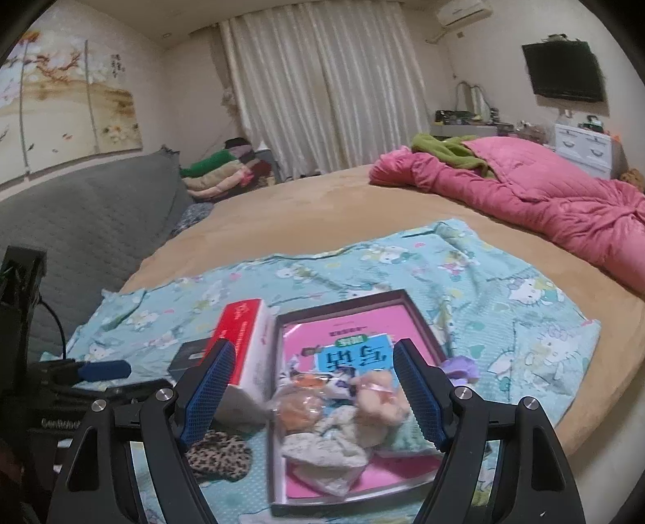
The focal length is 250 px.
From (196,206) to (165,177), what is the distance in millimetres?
321

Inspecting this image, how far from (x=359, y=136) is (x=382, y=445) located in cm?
302.8

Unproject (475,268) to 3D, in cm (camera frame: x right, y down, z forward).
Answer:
(29.9, 1.0, 43.1)

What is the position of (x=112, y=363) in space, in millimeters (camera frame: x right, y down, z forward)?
(-203, 95, 167)

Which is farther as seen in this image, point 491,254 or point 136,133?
point 136,133

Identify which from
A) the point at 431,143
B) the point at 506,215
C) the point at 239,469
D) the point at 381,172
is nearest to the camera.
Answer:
the point at 239,469

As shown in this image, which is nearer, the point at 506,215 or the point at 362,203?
the point at 506,215

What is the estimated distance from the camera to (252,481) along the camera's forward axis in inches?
7.89

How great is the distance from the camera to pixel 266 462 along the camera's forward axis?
0.226 metres

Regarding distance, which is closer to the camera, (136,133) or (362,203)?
(362,203)

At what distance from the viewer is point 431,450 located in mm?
161

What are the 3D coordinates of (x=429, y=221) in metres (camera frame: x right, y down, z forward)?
(0.323, -0.125, 0.715)

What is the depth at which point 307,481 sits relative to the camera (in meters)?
0.182

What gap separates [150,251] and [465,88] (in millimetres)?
3912

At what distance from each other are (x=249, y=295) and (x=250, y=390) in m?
0.335

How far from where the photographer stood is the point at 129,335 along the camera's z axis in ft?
1.646

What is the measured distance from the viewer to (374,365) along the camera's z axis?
1.066ft

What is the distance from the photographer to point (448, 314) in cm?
34.7

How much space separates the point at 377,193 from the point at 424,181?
0.723 ft

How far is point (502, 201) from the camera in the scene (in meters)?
0.601

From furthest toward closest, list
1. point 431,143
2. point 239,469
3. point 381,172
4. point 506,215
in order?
point 381,172 → point 431,143 → point 506,215 → point 239,469

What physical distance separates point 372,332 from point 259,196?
1.382 m

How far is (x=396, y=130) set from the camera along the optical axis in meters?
2.720
